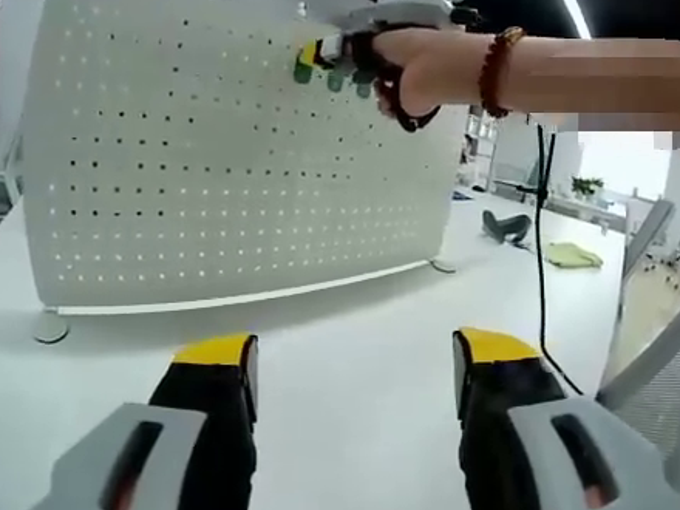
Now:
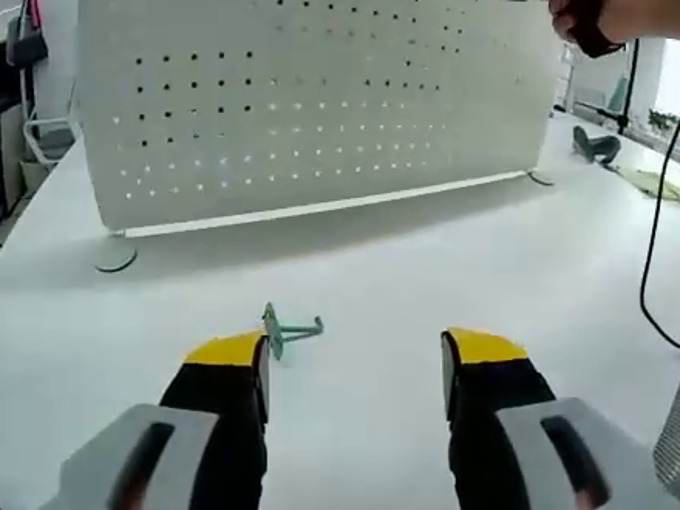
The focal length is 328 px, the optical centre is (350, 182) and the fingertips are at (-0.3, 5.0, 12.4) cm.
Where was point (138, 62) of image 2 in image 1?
[73, 139]
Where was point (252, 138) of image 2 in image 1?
[176, 225]
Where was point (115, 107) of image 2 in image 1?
[54, 180]
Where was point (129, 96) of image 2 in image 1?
[67, 172]
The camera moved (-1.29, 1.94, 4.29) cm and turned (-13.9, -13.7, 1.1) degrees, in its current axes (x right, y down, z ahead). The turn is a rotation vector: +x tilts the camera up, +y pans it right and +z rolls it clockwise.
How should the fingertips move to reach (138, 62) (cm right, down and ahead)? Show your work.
Same point in image 1: (73, 139)
Lens distortion: too large to triangulate
Depth by eye ≈ 23.0 cm
Right of the camera ≈ -18.6 cm
Down from the camera ≈ -10.5 cm
From the fingertips = (right, down, depth) - fingertips = (-18.6, -10.5, 23.0) - (-0.3, 5.0, 12.4) = (-18.3, -15.5, 10.6) cm
Between the fingers? no
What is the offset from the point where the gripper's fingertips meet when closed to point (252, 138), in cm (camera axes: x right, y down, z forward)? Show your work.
Same point in image 1: (176, 225)
Lens distortion: too large to triangulate
Depth by eye ≈ 31.2 cm
Right of the camera ≈ -9.6 cm
Down from the camera ≈ -4.4 cm
From the fingertips = (right, down, depth) - fingertips = (-9.6, -4.4, 31.2) - (-0.3, 5.0, 12.4) = (-9.3, -9.4, 18.8) cm
Between the fingers? no
